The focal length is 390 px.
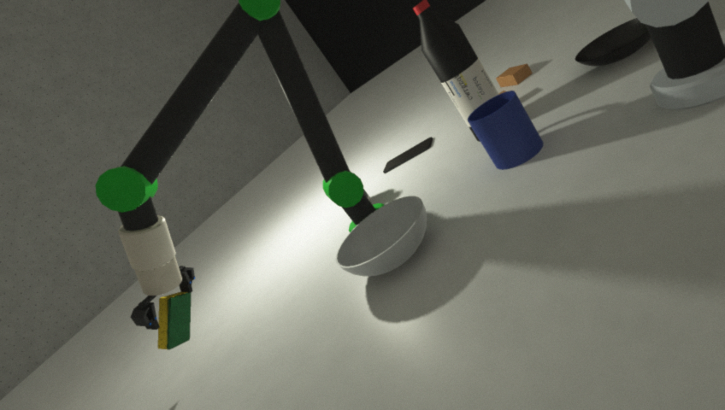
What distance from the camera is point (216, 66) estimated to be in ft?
2.193

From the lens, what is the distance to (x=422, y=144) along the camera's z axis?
1.100 metres

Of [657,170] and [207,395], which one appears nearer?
[657,170]

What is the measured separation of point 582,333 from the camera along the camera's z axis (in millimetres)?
345

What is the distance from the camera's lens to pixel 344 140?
213.2cm

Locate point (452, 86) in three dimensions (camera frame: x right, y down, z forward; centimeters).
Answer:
(18.8, -24.6, 81.3)

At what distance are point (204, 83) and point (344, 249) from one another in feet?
1.236

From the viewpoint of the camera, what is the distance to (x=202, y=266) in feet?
5.758

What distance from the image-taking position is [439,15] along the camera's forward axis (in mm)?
777

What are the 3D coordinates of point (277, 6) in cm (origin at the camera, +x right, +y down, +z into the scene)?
(-14.9, -34.7, 68.2)

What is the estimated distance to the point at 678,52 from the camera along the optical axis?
1.604 feet

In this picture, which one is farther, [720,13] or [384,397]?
[720,13]

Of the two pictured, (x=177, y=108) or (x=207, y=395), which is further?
(x=207, y=395)

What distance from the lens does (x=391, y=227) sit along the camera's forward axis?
73.7 centimetres

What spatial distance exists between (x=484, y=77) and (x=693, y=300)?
1.966 feet

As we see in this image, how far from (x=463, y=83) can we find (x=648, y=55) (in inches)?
12.66

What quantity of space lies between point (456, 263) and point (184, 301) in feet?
1.828
